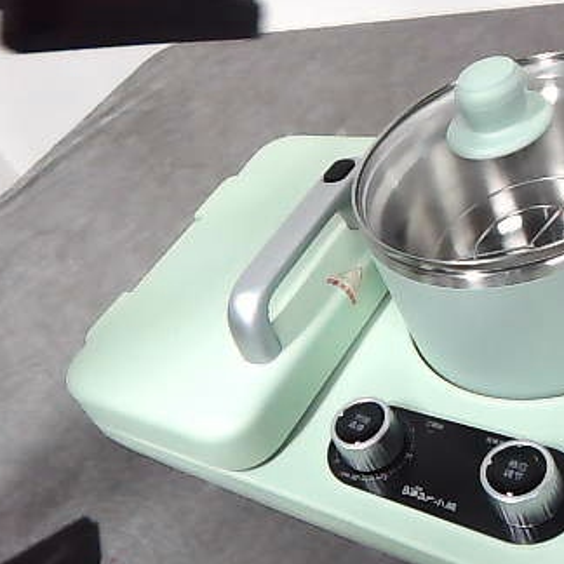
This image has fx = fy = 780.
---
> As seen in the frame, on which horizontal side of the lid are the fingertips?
left
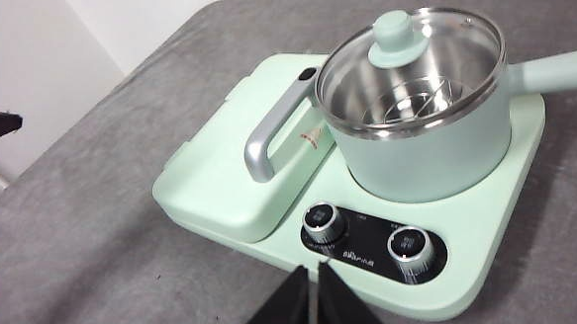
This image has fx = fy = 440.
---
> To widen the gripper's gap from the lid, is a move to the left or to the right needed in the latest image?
left
